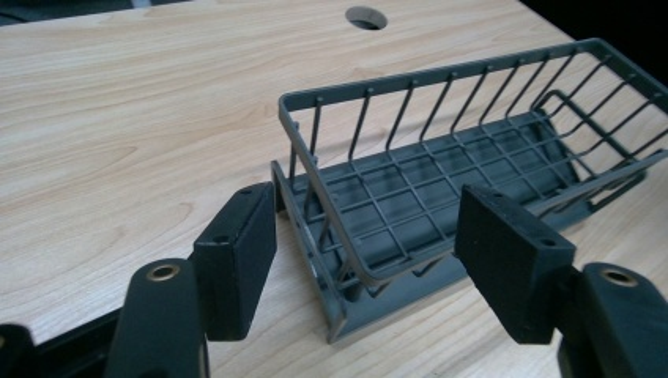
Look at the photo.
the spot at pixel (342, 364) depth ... 8 inches
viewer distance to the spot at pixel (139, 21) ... 13 inches
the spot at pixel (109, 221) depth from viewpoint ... 8 inches
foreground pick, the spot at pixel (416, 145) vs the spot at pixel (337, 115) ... the spot at pixel (416, 145)
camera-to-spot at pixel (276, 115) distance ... 11 inches
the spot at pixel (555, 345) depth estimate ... 9 inches
